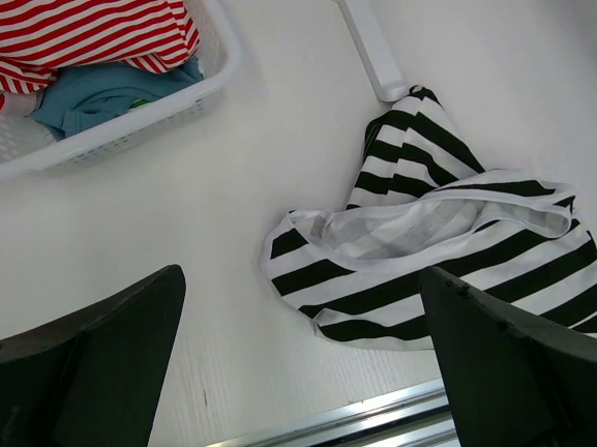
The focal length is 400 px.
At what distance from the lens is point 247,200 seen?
0.44 m

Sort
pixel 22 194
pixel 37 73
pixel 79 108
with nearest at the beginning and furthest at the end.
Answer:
pixel 37 73
pixel 79 108
pixel 22 194

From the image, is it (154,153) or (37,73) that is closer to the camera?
(37,73)

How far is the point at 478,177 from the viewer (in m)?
0.41

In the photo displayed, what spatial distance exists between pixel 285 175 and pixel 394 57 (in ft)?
0.68

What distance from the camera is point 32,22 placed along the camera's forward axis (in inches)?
12.88

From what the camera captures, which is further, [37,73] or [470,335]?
[37,73]

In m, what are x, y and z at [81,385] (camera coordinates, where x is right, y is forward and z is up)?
(-0.044, 0.082, -0.033)

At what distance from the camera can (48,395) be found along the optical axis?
0.07m

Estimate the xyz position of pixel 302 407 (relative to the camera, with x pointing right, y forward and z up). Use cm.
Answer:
(0.4, 39.1, -17.9)

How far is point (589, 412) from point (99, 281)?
42.7 cm

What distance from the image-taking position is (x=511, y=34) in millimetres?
511

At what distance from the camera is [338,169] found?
45.2cm

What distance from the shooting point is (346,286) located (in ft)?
1.22

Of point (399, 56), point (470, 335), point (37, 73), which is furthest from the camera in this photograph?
point (399, 56)

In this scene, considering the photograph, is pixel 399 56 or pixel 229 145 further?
pixel 399 56

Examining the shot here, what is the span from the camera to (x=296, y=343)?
405 millimetres

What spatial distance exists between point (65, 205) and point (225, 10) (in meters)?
0.29

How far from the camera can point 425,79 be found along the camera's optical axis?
48.7 cm

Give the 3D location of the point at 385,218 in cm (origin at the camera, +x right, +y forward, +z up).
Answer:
(8.5, 39.0, 0.5)

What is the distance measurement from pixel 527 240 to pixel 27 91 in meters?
0.49

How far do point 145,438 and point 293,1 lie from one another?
1.700 ft

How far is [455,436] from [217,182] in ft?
1.17
